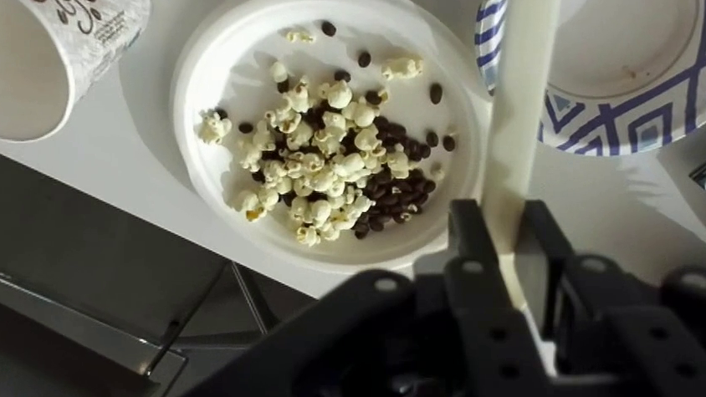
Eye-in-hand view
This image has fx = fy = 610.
Estimate the distance that separates pixel (416, 168) and the spoon @ (522, 96). In millimetres, please.
283

At what distance from the camera does the spoon @ (522, 96) appear, in millimetres?
141

How far do you reckon pixel (335, 23) is from pixel (589, 88), in millimetres?
162

Judging from the image, how far is pixel (255, 12) from pixel (661, 223), in millimetres?
307

Quick one: depth of pixel (634, 207), in millimetres?
416

